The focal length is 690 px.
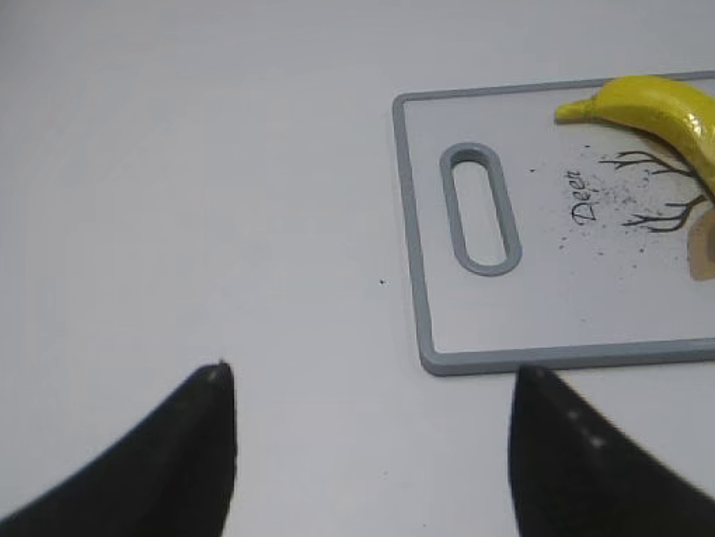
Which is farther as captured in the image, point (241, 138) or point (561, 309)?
point (241, 138)

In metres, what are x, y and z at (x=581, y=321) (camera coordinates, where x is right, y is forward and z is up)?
(0.123, 0.380, -0.029)

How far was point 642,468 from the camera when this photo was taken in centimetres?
8.7

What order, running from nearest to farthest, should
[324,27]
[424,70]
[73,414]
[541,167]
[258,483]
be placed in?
[258,483], [73,414], [541,167], [424,70], [324,27]

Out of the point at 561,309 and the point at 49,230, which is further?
the point at 49,230

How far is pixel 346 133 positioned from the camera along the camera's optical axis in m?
0.490

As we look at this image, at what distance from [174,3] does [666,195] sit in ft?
1.433

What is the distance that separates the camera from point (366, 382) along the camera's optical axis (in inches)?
14.71

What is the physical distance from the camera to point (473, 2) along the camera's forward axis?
22.68 inches

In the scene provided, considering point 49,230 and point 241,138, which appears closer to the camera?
point 49,230

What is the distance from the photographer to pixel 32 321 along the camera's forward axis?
40.9 centimetres

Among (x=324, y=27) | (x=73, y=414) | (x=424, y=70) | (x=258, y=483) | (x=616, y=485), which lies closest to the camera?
(x=616, y=485)

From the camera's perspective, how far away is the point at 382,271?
1.364 ft

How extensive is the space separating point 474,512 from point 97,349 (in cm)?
22.3

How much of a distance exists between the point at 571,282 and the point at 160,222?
260mm

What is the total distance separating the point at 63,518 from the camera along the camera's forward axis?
2.90 inches

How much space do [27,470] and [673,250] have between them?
37.2cm

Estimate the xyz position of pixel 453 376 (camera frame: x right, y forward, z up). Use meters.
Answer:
(0.052, 0.373, -0.058)

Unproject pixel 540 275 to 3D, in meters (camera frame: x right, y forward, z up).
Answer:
(0.106, 0.400, -0.004)

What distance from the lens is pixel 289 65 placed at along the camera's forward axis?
540 millimetres

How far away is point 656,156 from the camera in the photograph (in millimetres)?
449

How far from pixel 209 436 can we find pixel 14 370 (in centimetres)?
33.2

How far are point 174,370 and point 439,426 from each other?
0.148 meters
